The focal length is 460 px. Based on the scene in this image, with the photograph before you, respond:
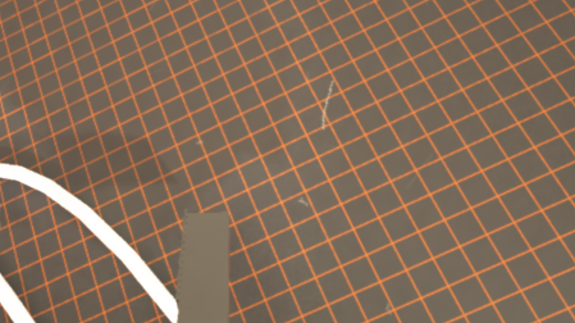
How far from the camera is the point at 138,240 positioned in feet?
0.514

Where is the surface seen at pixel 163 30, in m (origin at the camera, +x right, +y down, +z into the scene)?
(-0.049, -0.052, 0.176)

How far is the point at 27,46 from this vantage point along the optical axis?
18.1 centimetres

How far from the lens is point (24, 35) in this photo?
0.600ft

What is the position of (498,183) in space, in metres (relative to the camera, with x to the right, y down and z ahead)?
(0.065, 0.007, 0.149)

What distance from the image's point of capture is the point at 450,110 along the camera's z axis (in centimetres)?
15.6

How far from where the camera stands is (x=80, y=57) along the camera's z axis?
0.177 m

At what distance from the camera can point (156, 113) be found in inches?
6.59

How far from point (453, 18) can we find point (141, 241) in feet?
0.439

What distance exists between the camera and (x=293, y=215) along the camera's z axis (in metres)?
0.153

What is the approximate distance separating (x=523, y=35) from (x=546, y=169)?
0.046 meters

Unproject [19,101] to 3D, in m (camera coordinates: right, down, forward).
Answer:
(-0.109, -0.024, 0.175)

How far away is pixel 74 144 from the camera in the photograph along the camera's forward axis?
6.62 inches

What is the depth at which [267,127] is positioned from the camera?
0.530 feet
